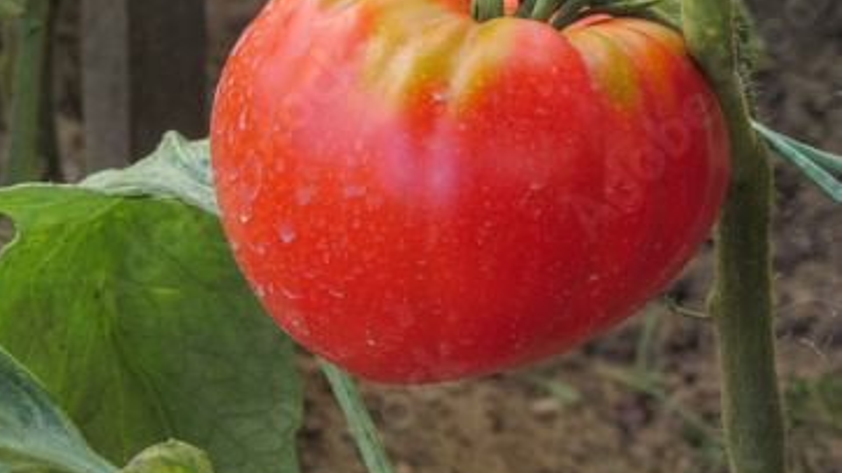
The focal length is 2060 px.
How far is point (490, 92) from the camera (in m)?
0.35
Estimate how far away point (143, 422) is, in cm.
50.2
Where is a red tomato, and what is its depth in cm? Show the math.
Location: (453, 171)
Endpoints: (211, 138), (719, 199)
Span in pixels = sqrt((719 - 211)^2 + (199 - 138)^2) = 512 px
Real span: about 8.9 cm
Depth = focal length * real span / span in pixels = 2060 * 8.9 / 512 = 35.8 cm
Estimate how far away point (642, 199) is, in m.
0.35
